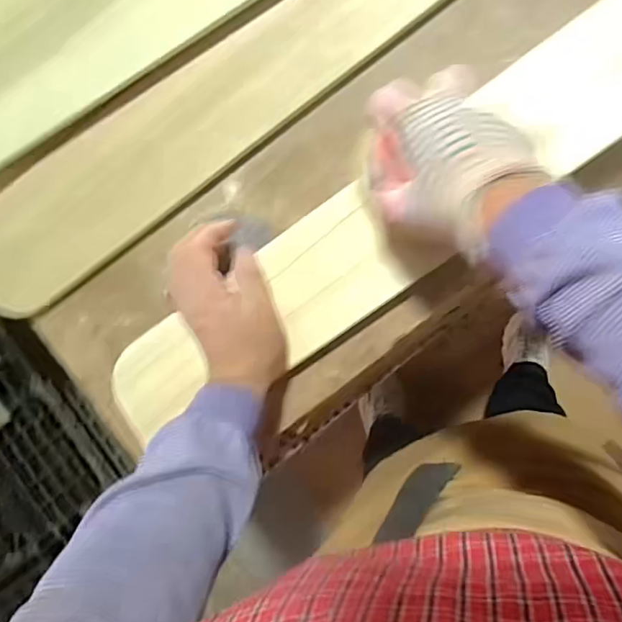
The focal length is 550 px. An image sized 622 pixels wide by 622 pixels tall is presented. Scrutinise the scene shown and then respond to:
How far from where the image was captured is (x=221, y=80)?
0.47 m

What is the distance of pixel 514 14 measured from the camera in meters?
0.42

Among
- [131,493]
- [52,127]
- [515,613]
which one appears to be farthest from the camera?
[52,127]

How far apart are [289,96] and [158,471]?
1.021ft

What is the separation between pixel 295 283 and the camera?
0.47 m

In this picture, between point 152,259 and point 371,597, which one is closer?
point 371,597

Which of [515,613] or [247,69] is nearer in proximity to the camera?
[515,613]

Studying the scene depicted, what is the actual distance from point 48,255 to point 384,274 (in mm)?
298

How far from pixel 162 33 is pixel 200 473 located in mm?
345

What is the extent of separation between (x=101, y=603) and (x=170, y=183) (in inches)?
12.68

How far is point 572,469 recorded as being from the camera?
556 millimetres

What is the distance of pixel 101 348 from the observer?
0.54 metres

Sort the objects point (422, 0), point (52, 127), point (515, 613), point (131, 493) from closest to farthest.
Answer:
point (515, 613), point (131, 493), point (422, 0), point (52, 127)

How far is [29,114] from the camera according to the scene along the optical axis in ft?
1.60

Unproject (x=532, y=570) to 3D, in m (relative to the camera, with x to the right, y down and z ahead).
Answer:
(0.086, 0.099, 0.209)

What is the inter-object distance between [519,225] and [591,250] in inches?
1.58

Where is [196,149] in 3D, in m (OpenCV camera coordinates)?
(-0.096, -0.142, 0.491)

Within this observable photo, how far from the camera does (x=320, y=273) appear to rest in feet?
1.53

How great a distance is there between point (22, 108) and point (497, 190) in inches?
15.76

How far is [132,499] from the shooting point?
1.162 feet

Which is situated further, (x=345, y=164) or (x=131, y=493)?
(x=345, y=164)

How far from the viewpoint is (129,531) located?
13.34 inches

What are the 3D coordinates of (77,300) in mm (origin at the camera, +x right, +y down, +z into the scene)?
(-205, -12, 536)
